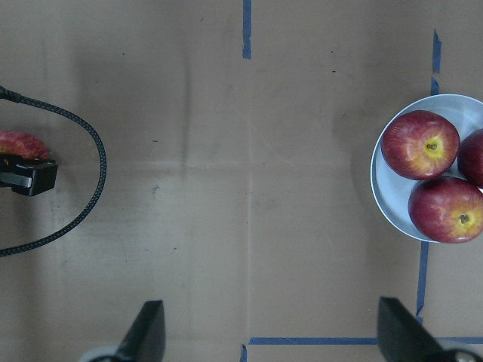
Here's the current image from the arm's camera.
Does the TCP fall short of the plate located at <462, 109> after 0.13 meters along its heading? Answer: yes
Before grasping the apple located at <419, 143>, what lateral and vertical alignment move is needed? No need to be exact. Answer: right by 0.18 meters / up by 0.08 meters
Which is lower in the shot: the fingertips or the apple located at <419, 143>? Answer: the fingertips
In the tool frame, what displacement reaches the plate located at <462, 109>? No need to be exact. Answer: right by 0.26 meters / up by 0.12 meters / forward by 0.29 meters
